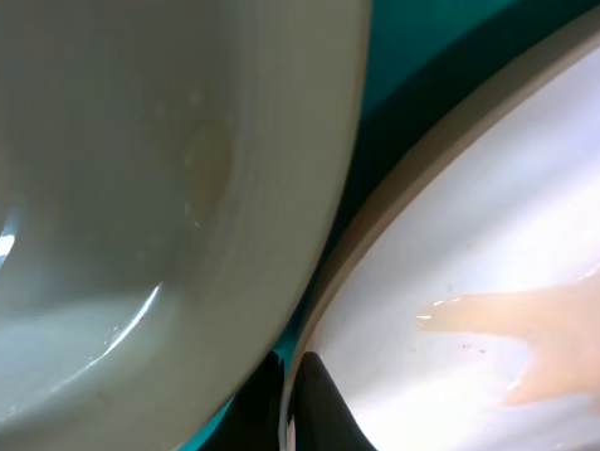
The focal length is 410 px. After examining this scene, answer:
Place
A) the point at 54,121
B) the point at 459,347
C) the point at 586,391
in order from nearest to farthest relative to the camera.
the point at 54,121
the point at 459,347
the point at 586,391

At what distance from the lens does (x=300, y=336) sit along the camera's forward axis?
3.69 inches

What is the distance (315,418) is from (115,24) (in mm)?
68

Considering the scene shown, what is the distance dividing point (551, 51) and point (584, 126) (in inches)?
0.71

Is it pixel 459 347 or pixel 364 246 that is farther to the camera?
pixel 459 347

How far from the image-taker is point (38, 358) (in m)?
0.09

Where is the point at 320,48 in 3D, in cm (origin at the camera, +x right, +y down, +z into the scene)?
(0.3, -2.9, 6.8)

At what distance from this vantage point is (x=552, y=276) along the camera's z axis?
0.337 feet

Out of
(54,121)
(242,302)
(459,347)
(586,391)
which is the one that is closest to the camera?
(54,121)

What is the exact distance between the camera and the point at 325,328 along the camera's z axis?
0.09m

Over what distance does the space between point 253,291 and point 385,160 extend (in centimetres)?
3.8

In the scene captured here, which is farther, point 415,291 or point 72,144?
point 415,291

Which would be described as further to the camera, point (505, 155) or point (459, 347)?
point (459, 347)

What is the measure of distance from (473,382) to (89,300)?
104 mm

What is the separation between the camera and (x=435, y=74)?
0.07m

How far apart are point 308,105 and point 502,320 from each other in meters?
0.08

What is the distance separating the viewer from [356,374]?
0.11 meters

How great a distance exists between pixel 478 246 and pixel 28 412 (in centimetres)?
11.6

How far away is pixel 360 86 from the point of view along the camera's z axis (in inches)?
2.88

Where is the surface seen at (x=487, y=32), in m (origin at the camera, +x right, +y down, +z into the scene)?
(0.032, -0.033, 0.071)

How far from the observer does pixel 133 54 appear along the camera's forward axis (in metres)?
0.07

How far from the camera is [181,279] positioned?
0.09 metres

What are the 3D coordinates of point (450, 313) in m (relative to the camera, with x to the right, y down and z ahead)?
(0.037, 0.022, 0.103)
